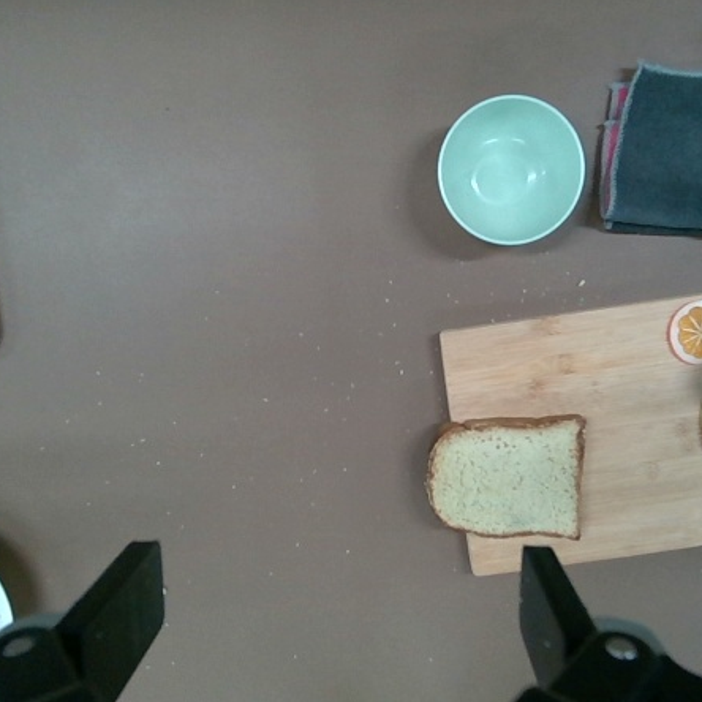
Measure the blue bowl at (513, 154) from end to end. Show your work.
Physical size ≈ 12.0 cm
Edge pixels: (511, 95), (511, 244)
Apparent size = 244 − 95 = 149 px
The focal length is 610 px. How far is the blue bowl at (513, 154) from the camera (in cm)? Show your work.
Depth = focal length × physical size / apparent size = 610 × 12.0 / 149 = 49.1 cm
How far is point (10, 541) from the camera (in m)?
0.603
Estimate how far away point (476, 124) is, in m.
0.509
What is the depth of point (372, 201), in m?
0.557
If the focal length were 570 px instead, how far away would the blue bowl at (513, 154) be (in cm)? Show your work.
Depth = focal length × physical size / apparent size = 570 × 12.0 / 149 = 45.9 cm
